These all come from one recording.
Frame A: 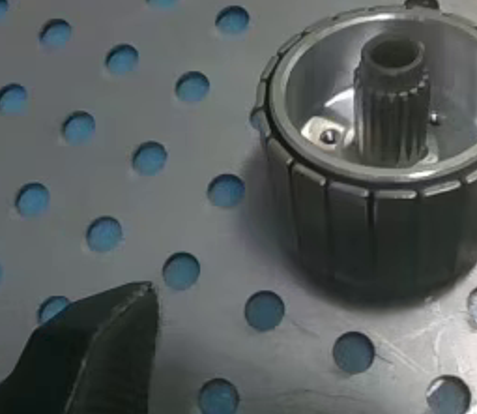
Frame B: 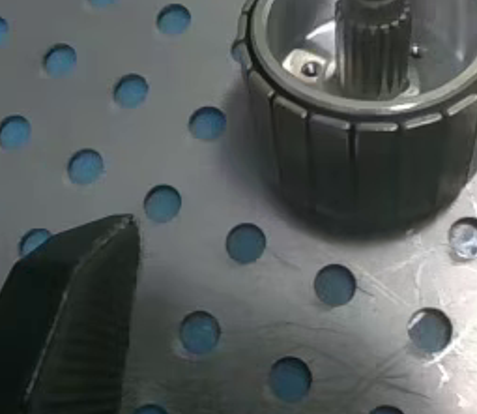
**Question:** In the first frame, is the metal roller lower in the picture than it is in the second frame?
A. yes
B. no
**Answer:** A

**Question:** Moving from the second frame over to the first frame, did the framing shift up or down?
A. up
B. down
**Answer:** A

